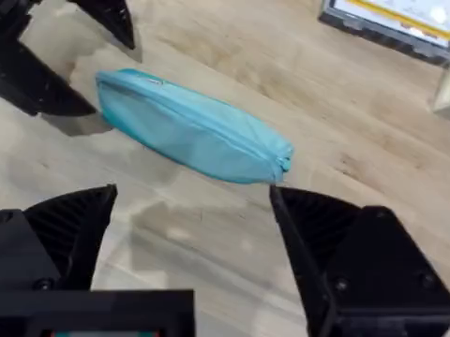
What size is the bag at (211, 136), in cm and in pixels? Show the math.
True span ≈ 23.2 cm
Edges: (98, 86), (286, 170)
Span in the image = √((286 - 98)² + (170 - 86)²) = 206 px
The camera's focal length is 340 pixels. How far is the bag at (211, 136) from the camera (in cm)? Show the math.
Distance from the camera = focal length · true span / span in the image = 340 · 23.2 / 206 = 38.3 cm
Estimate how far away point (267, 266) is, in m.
0.44
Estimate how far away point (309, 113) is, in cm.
46.3
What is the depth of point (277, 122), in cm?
45.7
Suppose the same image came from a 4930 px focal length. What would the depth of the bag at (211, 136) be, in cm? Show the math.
Distance from the camera = focal length · true span / span in the image = 4930 · 23.2 / 206 = 555.2 cm
